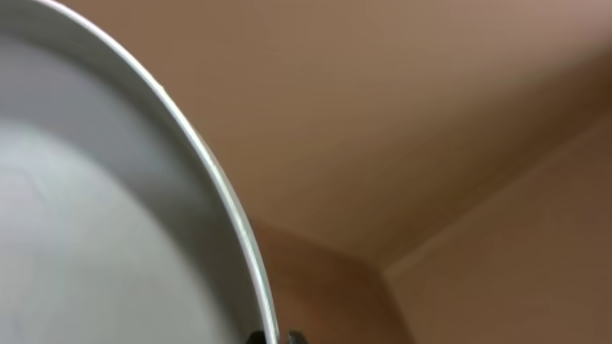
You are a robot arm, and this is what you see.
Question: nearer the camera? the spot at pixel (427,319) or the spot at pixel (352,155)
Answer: spot at pixel (352,155)

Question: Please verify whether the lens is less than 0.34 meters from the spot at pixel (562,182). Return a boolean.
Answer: false

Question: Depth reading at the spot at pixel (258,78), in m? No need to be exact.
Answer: 0.53

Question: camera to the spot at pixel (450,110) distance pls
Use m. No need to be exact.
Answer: 0.68

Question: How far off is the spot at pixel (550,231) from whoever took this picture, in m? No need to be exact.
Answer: 0.77

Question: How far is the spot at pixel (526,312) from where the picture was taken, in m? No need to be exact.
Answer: 0.74

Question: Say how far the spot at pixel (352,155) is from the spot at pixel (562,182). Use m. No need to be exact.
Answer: 0.40

